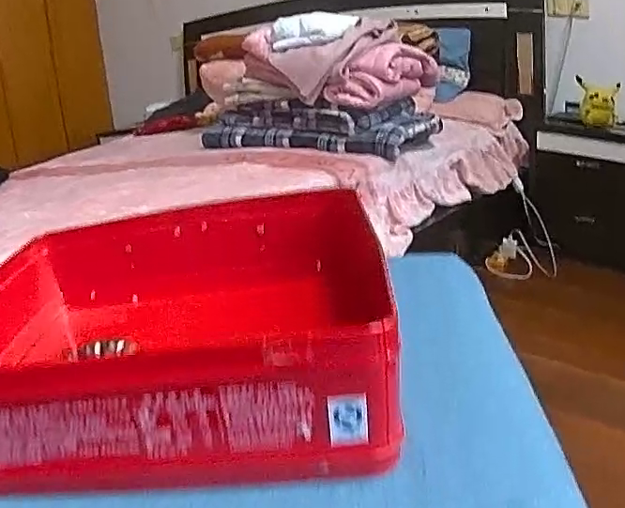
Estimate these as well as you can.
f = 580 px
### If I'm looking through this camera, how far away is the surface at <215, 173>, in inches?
50 in, roughly.

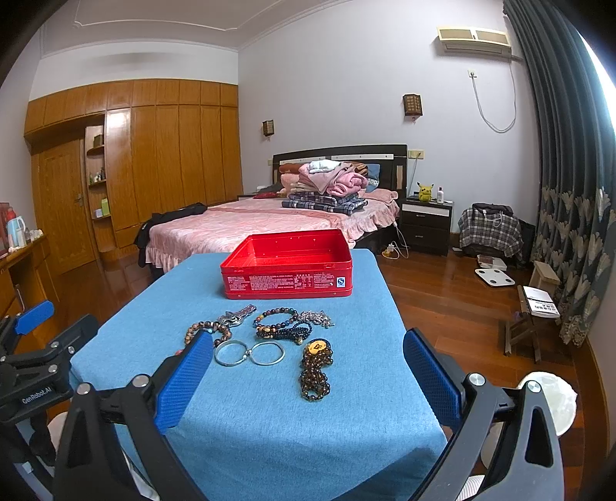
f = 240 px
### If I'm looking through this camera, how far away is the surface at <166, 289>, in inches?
19 in, roughly.

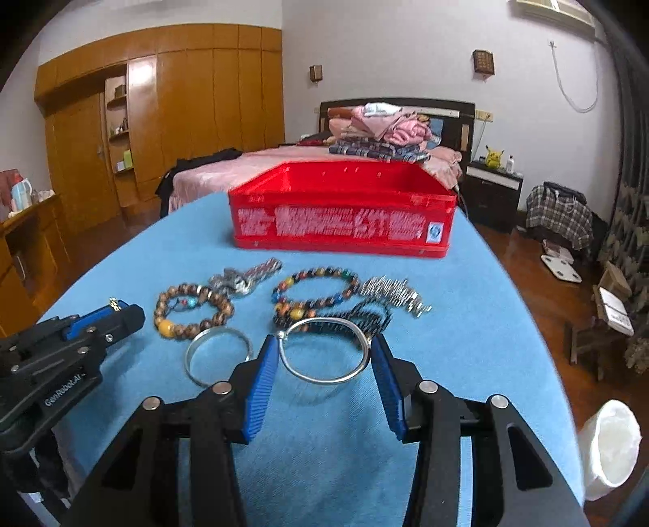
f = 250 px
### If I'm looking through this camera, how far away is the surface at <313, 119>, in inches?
116 in, roughly.

